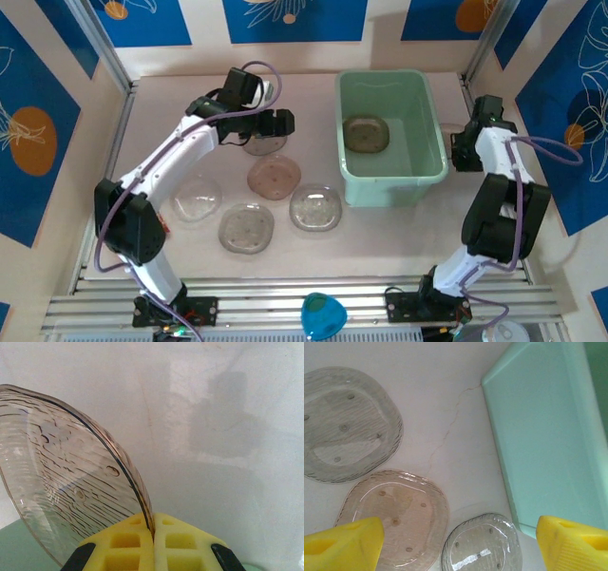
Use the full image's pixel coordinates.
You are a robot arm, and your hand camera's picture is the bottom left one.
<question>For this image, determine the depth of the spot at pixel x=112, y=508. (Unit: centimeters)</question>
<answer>I'd say 13.4 cm.</answer>
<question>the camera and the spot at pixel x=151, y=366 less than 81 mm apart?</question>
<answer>No</answer>
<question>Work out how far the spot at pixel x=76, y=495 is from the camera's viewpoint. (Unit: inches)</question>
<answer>The spot at pixel x=76, y=495 sits about 5.7 in away.</answer>
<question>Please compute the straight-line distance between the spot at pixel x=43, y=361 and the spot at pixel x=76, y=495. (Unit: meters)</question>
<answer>That's roughly 0.147 m.</answer>
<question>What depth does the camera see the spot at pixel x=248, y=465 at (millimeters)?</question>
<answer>Somewhere near 155 mm.</answer>
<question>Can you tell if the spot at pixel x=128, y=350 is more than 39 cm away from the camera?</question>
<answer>No</answer>
